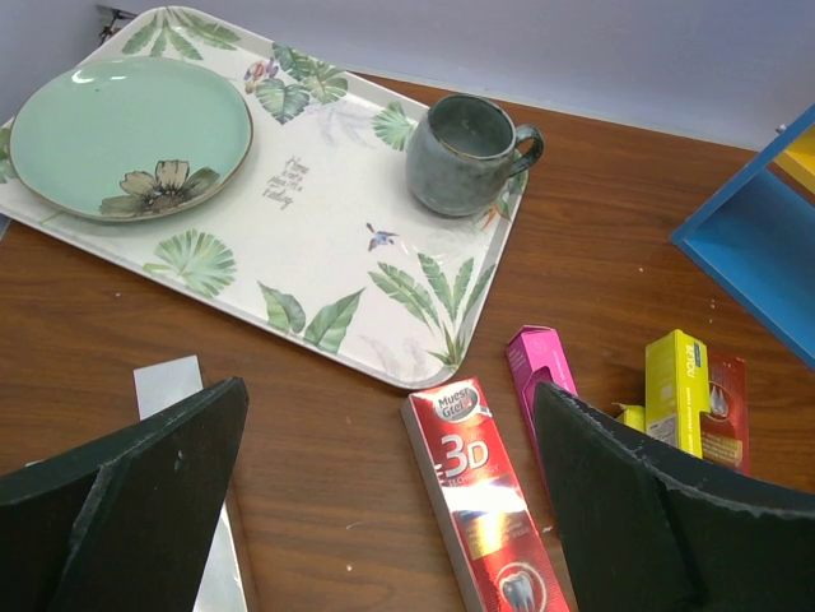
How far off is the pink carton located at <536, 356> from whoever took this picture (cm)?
40.2

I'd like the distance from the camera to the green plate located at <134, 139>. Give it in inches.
17.7

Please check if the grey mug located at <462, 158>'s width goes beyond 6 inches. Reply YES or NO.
NO

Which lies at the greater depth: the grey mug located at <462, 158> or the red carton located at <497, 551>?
grey mug

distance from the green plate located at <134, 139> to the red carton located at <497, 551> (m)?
0.460

